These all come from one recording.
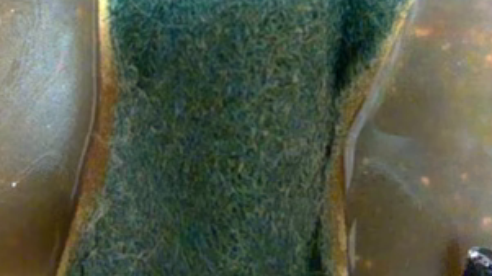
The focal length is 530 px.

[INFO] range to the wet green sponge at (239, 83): 8.2 cm
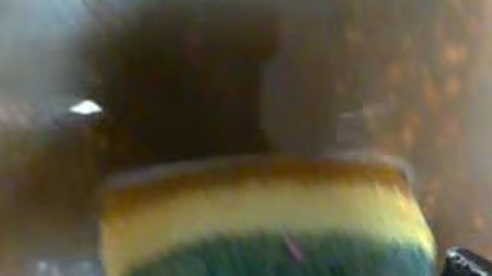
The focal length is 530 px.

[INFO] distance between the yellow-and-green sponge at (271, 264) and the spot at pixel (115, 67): 4.7 cm
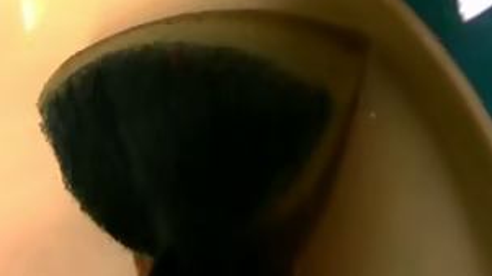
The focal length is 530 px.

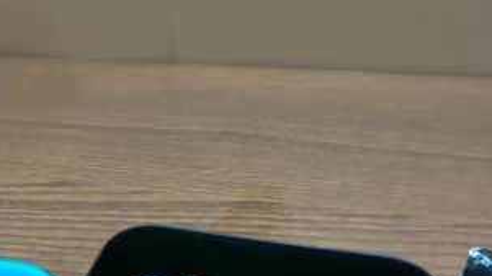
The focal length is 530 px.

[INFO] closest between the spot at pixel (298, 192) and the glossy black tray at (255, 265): The glossy black tray at (255, 265)
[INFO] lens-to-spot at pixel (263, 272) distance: 32.8 cm
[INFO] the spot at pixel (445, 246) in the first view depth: 10.9 cm
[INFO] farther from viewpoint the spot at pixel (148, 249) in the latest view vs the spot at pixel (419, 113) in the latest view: The spot at pixel (419, 113) in the latest view
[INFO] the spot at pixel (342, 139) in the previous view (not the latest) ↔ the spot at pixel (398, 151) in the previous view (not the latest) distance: 1.0 cm
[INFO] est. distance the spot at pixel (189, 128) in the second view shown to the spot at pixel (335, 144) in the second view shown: 3.0 cm
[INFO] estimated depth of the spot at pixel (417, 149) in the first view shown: 10.5 cm
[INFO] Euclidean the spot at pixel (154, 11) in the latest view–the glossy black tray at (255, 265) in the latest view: 39.0 cm
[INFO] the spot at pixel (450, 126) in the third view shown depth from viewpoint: 9.2 cm
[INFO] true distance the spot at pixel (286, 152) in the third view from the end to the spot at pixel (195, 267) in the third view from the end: 3.0 cm
